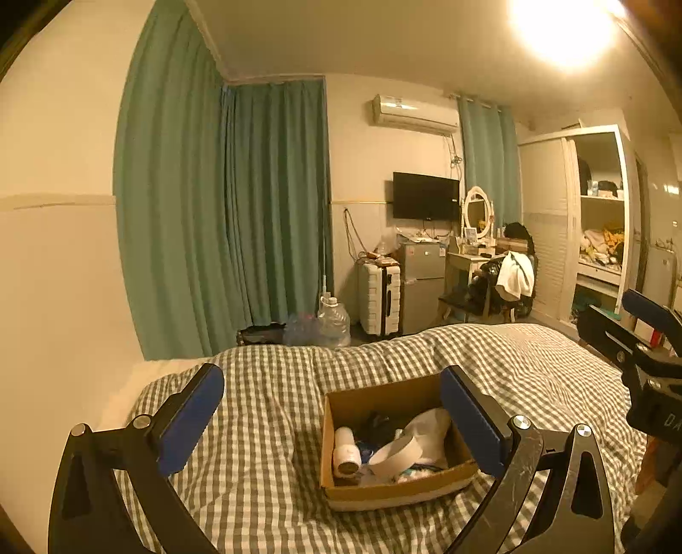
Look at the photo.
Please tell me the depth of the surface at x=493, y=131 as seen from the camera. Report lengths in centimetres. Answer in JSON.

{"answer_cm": 218.0}

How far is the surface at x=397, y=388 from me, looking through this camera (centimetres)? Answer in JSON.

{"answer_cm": 42.7}

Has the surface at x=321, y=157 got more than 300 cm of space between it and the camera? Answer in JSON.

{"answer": false}

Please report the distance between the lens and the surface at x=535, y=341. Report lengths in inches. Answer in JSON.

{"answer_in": 24.9}

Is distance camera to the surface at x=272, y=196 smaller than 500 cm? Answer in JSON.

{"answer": true}

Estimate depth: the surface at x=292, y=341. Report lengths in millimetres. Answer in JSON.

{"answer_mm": 1998}

